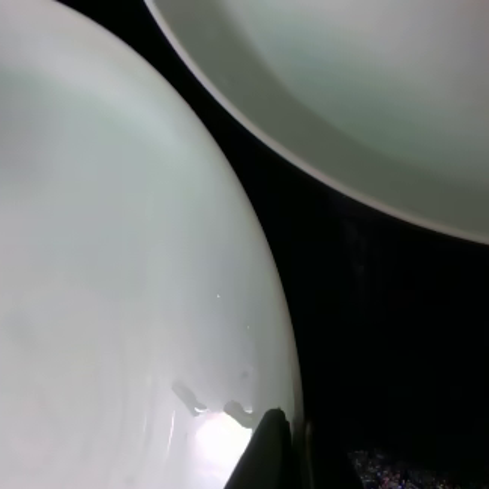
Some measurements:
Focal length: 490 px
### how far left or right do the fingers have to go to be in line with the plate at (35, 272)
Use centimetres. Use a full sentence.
Lining my fingers up with the plate at (35, 272) takes a sideways move of 6.2 centimetres left.

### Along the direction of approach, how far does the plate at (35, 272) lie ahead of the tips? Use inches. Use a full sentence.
The axial distance from the jaws to the plate at (35, 272) is 1.4 inches.

